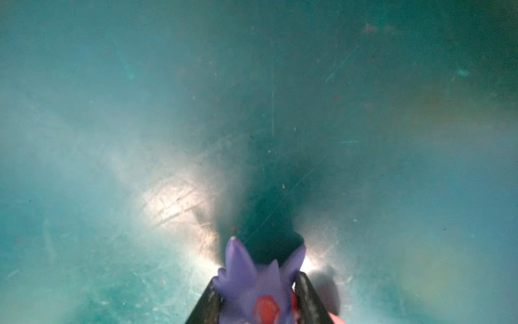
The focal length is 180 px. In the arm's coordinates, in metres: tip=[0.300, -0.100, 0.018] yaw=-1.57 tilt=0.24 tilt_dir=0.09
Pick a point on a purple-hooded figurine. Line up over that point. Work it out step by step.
Purple-hooded figurine: pixel (252, 280)
Spot straight below the gripper: (253, 284)
Offset right in the image: about 0.000 m
Offset up in the image: about 0.007 m
Image right, in the arm's axes = (cos(yaw), sin(yaw)) = (cos(-1.57), sin(-1.57)) = (0.001, -1.000)
Image up, in the arm's axes = (-sin(yaw), cos(yaw)) = (1.000, 0.001)
Move = offset right * image right + offset up * image up = 0.000 * (0.001, -1.000) + 0.007 * (1.000, 0.001) = (0.007, 0.000) m
Goal = tip + move = (0.300, -0.100) + (0.007, 0.000) = (0.307, -0.100) m
Distance to move = sqrt(0.007^2 + 0.000^2) = 0.007 m
Lined up before the move (within 0.02 m)? 0.007 < 0.02, so yes
